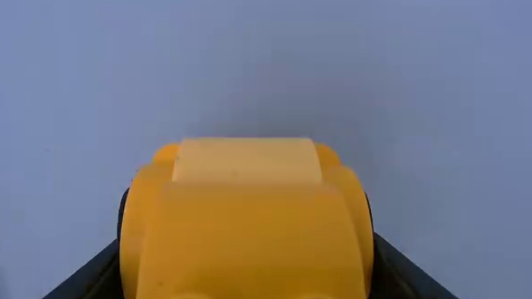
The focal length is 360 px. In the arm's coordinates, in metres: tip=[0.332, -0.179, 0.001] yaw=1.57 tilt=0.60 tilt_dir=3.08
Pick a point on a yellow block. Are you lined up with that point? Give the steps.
Yellow block: at (251, 248)
Spot straight below the gripper: (246, 255)
Offset right in the picture: about 0.000 m
Offset up in the picture: about 0.008 m
Picture right, in the arm's axes = (cos(yaw), sin(yaw)) = (cos(1.57), sin(1.57)) = (0.001, 1.000)
Picture up, in the arm's axes = (-sin(yaw), cos(yaw)) = (-1.000, 0.001)
Move = offset right * picture right + offset up * picture up = 0.000 * (0.001, 1.000) + 0.008 * (-1.000, 0.001) = (-0.008, 0.000) m
Target = tip + move = (0.332, -0.179) + (-0.008, 0.000) = (0.324, -0.179) m
Distance to move = sqrt((-0.008)^2 + 0.000^2) = 0.008 m
Lined up (within 0.02 m)? 0.008 < 0.02, so yes
